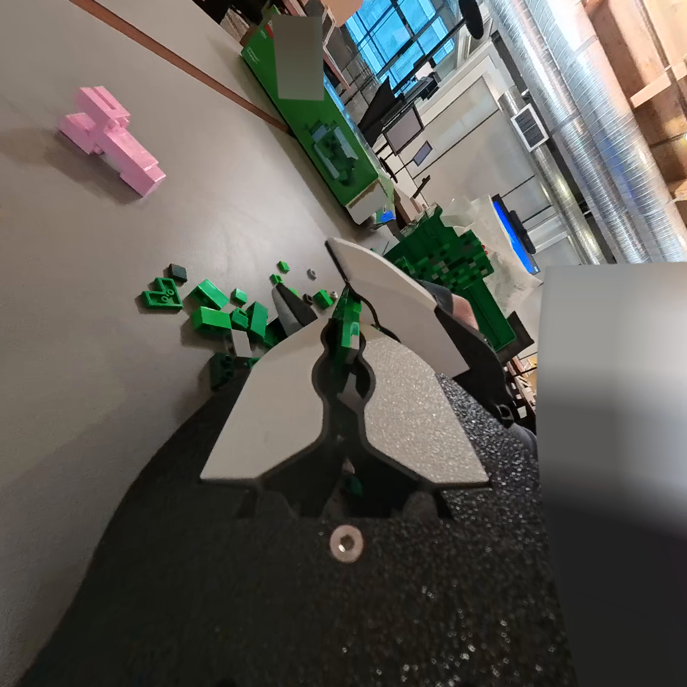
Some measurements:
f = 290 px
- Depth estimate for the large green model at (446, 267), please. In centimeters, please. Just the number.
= 39.4
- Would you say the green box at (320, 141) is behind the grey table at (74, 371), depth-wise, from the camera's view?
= Yes
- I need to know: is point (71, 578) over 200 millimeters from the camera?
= No
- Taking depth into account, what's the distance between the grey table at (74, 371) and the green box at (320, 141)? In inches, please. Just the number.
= 19.1
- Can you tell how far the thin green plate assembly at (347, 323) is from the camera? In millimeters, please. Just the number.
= 119
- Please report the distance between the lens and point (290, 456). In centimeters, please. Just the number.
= 6.8
